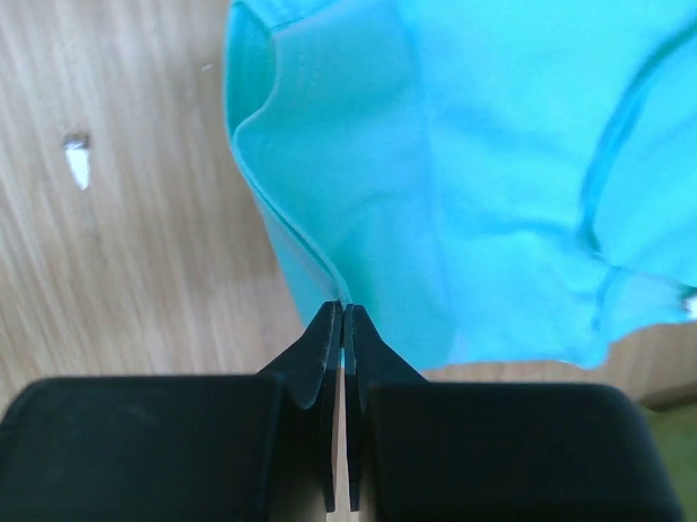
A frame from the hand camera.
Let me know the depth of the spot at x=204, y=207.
around 18.8 cm
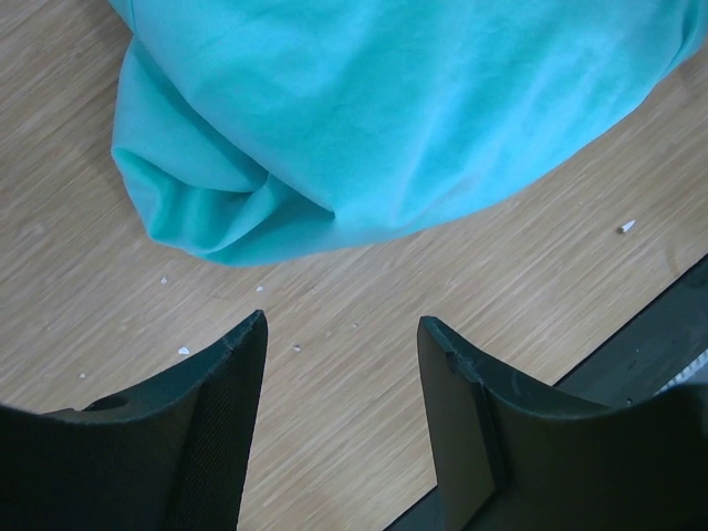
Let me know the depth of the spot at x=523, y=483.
around 6.4 cm
